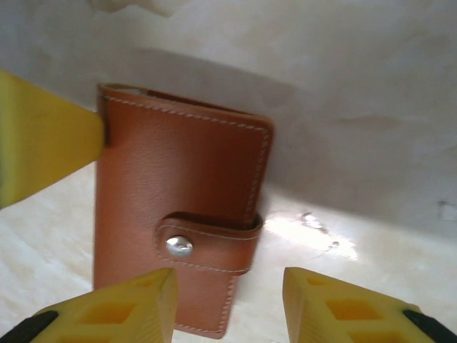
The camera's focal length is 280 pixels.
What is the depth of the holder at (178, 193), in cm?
11.8
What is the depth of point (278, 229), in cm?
12.8
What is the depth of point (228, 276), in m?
0.118
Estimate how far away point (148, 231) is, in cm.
11.7
